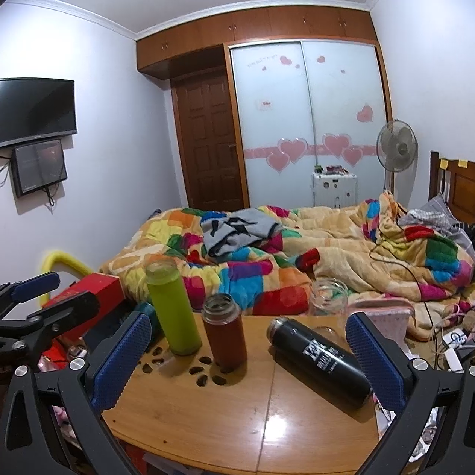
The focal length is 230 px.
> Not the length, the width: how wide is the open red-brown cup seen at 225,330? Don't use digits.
six centimetres
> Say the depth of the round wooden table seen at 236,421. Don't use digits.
twenty-seven centimetres
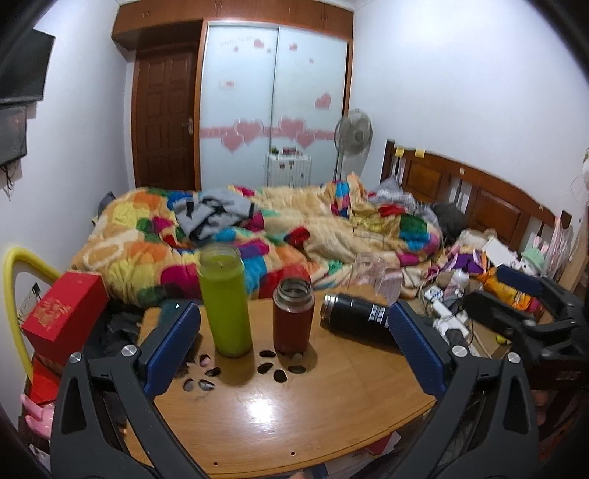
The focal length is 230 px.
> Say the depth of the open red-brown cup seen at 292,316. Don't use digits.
thirty centimetres
